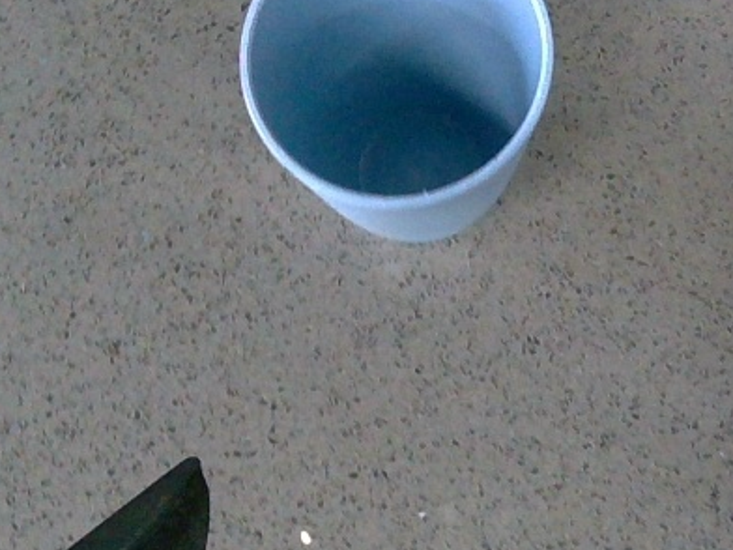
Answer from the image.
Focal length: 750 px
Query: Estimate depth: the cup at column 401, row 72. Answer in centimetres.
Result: About 26.6 centimetres
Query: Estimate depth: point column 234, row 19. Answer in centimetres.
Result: About 31.7 centimetres
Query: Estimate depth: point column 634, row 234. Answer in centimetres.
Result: About 28.2 centimetres
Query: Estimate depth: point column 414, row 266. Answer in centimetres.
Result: About 28.9 centimetres
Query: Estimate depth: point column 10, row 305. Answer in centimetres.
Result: About 30.3 centimetres
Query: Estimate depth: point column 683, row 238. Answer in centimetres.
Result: About 27.9 centimetres
